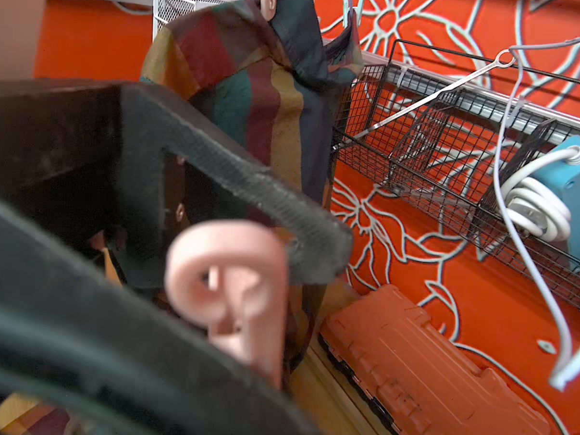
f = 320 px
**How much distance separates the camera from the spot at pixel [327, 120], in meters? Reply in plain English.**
The distance from the camera to the spot at pixel [327, 120] is 0.400 m.

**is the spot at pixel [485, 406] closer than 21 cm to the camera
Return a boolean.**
false

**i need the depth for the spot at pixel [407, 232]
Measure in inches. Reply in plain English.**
In this image, the depth of the spot at pixel [407, 232] is roughly 24.7 in.

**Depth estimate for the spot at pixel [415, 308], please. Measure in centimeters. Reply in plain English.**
The spot at pixel [415, 308] appears at a camera distance of 62.1 cm.

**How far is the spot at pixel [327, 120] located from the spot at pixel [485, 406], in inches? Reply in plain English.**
The spot at pixel [485, 406] lies at a distance from the spot at pixel [327, 120] of about 16.8 in.

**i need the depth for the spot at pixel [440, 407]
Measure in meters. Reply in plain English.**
From the lens, the spot at pixel [440, 407] is about 0.482 m away.

